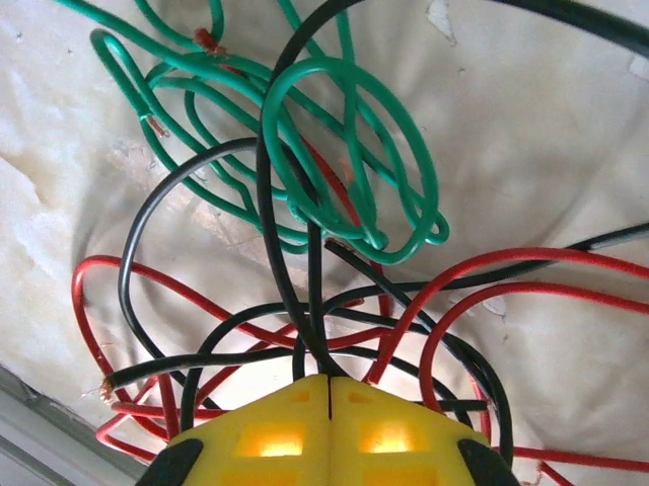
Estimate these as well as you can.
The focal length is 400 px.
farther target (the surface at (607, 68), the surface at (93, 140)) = surface at (93, 140)
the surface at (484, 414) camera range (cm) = 13
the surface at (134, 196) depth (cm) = 13
